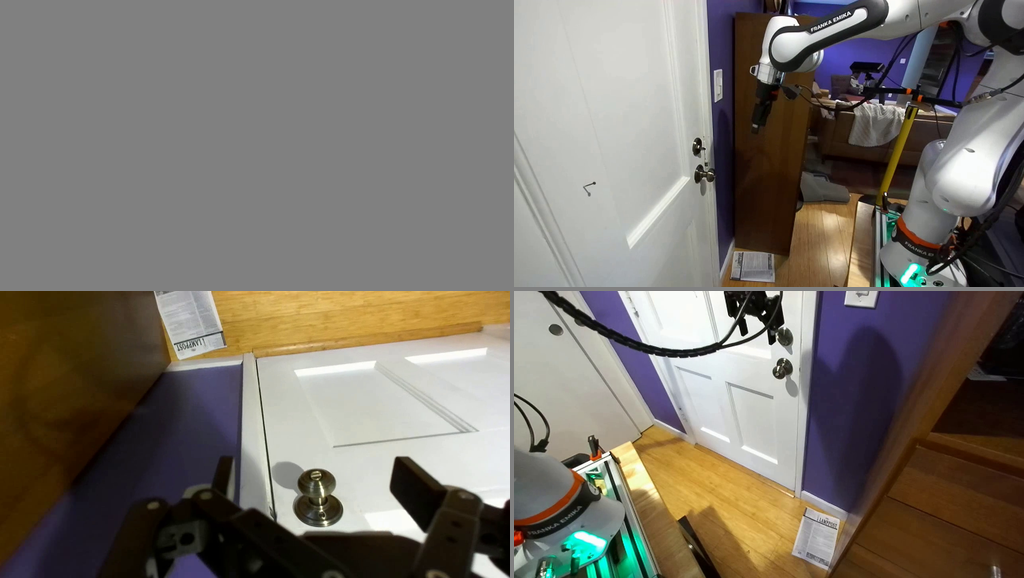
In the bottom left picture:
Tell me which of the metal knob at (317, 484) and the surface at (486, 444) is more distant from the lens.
surface at (486, 444)

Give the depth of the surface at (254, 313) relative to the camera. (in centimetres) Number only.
110.5

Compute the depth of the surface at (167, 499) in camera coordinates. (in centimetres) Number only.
46.8

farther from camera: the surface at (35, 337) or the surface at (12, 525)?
surface at (35, 337)

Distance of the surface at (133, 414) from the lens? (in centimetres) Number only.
79.8

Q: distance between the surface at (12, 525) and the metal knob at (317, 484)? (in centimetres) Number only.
41.6

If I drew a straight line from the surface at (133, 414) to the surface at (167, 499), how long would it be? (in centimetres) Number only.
41.2

